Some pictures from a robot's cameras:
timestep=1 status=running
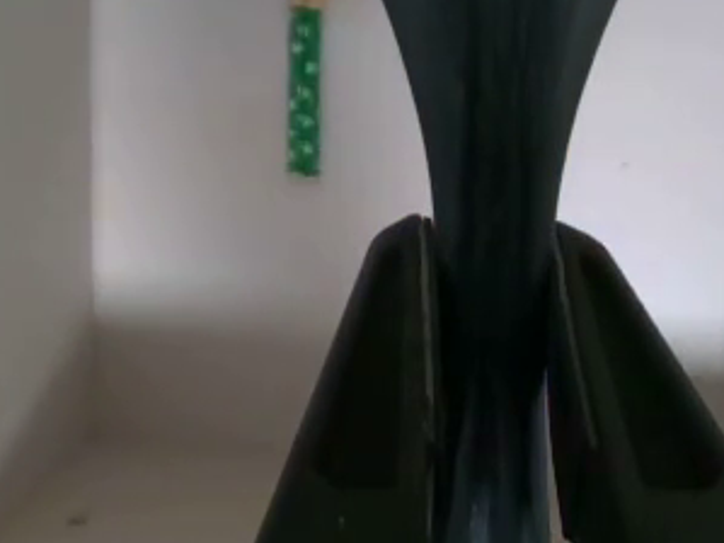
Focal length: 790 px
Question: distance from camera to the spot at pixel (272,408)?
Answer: 0.397 metres

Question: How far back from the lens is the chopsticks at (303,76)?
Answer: 0.356 metres

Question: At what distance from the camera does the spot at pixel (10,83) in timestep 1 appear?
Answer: 0.301 metres

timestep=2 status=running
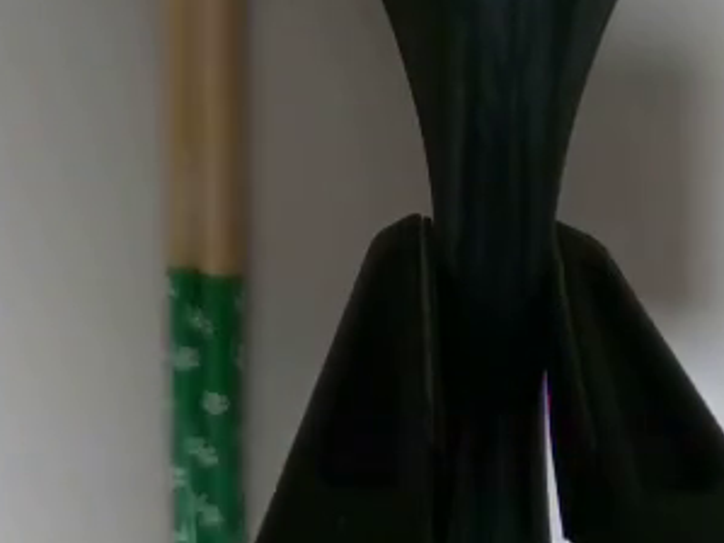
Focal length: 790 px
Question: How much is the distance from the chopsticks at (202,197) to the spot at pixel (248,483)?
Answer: 0.061 metres

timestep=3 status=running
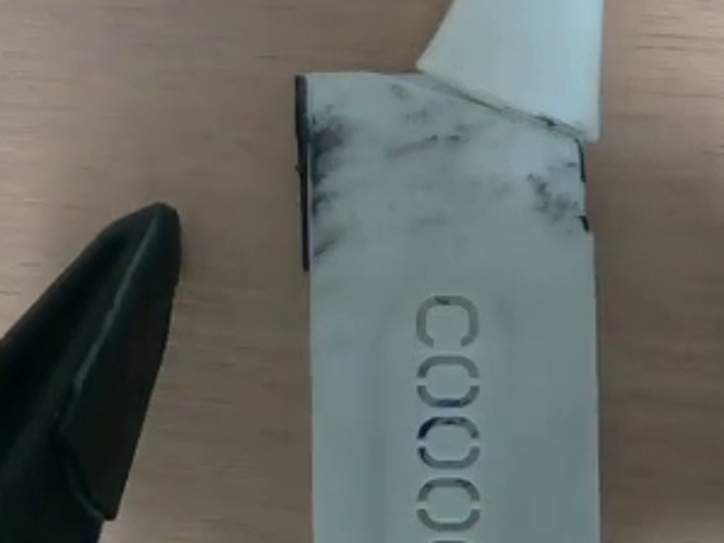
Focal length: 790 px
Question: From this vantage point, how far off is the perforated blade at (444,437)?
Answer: 0.116 metres

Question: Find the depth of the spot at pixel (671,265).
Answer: 0.129 metres

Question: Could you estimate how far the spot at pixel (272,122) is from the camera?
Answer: 0.138 metres

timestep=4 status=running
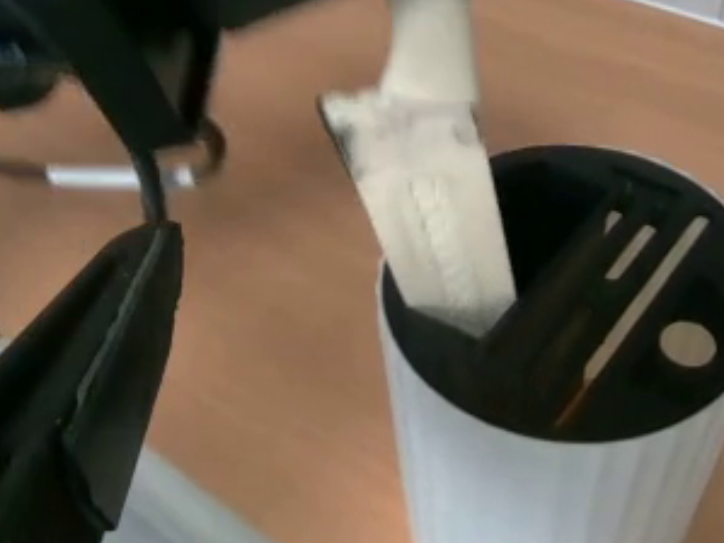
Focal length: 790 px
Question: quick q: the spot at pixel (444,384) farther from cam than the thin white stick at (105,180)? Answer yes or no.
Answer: no

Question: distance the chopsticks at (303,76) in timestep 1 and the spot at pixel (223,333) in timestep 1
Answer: 0.129 metres

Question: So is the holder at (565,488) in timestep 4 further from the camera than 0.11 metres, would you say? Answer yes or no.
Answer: yes

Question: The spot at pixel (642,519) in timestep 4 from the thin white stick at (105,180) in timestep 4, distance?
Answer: 0.551 metres

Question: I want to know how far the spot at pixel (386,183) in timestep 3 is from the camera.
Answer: 0.119 metres

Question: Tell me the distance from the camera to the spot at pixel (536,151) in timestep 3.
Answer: 0.119 metres

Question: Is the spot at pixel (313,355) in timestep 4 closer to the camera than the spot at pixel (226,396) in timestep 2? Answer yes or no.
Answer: no

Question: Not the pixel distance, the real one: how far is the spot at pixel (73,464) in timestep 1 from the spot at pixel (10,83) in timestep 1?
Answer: 0.167 metres

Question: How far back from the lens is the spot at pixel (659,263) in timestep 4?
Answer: 0.293 metres

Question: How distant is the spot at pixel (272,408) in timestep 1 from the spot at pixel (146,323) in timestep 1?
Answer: 0.074 metres

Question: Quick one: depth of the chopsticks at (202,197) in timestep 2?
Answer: 0.160 metres

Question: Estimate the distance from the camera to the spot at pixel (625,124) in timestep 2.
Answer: 0.154 metres

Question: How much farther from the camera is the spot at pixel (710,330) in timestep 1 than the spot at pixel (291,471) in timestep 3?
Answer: 0.232 metres

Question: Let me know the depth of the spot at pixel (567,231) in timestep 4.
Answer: 0.328 metres

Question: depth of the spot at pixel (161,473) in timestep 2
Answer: 0.177 metres

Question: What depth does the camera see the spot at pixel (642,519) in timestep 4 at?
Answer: 0.300 metres

